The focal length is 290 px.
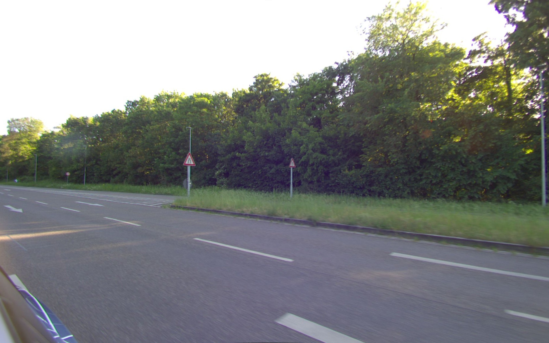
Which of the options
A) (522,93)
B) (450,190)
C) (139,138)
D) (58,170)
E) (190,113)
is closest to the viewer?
(450,190)

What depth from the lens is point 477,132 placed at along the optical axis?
20.1 metres

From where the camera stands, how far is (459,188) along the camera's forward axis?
68.9 ft

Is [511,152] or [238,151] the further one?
[238,151]

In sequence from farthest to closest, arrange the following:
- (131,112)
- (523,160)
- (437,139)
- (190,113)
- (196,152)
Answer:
(131,112) → (190,113) → (196,152) → (437,139) → (523,160)

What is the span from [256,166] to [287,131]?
5121mm

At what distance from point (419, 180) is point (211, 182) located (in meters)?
25.7

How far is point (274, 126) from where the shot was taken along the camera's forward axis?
3121cm

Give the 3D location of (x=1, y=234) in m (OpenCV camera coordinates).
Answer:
(-7.45, 1.74, 7.92)

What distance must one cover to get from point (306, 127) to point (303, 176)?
180 inches

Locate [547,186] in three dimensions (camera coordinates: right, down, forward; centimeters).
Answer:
(1662, 91, 1713)

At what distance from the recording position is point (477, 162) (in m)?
20.3

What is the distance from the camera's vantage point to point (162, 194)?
109 feet

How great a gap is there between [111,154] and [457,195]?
55577mm

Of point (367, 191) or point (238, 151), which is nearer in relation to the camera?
point (367, 191)

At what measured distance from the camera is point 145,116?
54.3 meters

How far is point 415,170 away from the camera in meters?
23.7

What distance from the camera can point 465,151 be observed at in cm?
1962

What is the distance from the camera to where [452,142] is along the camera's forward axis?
2126 cm

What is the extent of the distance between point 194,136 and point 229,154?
11.0 m

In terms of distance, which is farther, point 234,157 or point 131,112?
point 131,112

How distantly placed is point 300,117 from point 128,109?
4266cm

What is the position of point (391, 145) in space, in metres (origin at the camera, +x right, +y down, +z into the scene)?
(9.04, -1.83, 21.31)
